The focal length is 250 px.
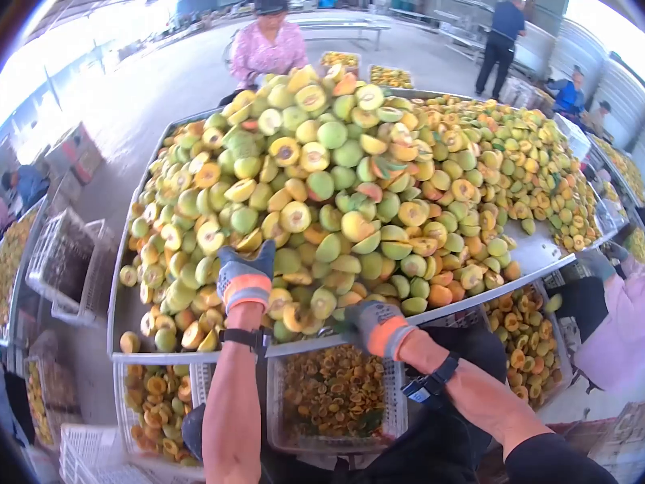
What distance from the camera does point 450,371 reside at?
301 millimetres

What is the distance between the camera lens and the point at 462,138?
23.47 inches

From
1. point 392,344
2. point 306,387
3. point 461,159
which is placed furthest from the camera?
point 306,387

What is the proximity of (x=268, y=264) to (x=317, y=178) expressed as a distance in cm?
20.5

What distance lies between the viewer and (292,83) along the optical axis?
44.2 cm

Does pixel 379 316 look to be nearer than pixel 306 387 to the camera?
Yes

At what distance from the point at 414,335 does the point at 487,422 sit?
0.663 feet

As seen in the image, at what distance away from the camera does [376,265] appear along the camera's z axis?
514mm

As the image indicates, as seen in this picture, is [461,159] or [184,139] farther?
[461,159]

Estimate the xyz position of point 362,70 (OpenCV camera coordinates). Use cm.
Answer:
(30.8, -140.2, 165.1)

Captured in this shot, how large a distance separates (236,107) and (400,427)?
3.053 feet

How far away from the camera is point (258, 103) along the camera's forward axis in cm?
52.6

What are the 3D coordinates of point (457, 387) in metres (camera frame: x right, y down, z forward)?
(0.203, 0.221, 0.288)

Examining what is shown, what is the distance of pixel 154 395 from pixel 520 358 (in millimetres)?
1163

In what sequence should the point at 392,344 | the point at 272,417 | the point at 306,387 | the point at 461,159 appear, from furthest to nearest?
the point at 306,387 → the point at 461,159 → the point at 272,417 → the point at 392,344

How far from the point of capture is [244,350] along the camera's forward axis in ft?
1.061

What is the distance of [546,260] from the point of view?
586mm

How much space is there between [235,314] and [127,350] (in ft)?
1.318

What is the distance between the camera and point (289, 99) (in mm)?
482

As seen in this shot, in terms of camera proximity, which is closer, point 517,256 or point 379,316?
point 379,316

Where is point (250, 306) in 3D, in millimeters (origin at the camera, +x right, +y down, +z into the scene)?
(-113, 99, 364)

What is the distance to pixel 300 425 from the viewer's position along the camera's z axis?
62.2 cm

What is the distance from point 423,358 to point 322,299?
0.235 m
